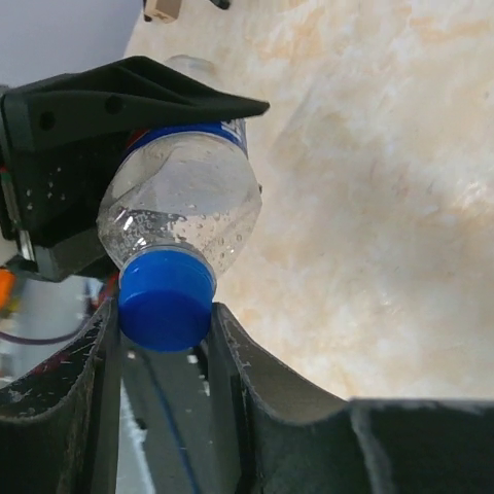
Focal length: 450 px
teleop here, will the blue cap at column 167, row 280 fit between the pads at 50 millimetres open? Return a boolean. True
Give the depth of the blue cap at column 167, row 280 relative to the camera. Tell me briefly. Around 131 millimetres.
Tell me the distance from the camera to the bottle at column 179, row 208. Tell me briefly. The depth is 164 millimetres.
